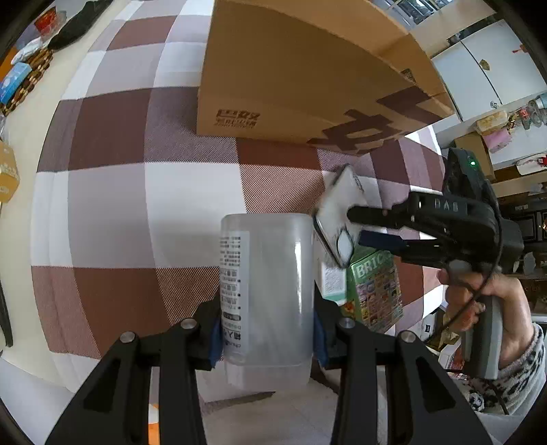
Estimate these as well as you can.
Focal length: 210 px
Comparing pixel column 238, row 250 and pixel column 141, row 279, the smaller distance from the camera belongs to pixel column 238, row 250.
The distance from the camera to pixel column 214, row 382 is nineteen centimetres.
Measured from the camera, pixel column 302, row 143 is twenty-four centimetres away.
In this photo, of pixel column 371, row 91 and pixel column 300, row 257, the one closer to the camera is pixel column 300, row 257.
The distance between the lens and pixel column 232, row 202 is twenty-two centimetres.
